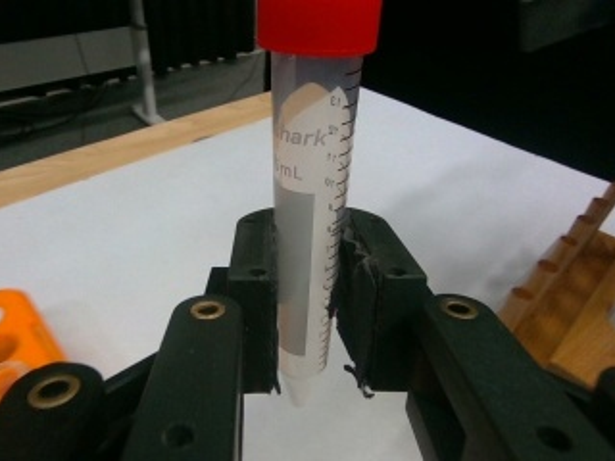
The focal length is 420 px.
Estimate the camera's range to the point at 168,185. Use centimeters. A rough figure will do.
37 cm
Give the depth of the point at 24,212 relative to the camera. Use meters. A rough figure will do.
0.32 m
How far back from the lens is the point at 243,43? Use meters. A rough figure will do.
2.48 m
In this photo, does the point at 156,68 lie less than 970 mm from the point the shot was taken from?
no
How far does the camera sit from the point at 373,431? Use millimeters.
219 mm
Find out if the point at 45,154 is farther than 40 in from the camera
yes
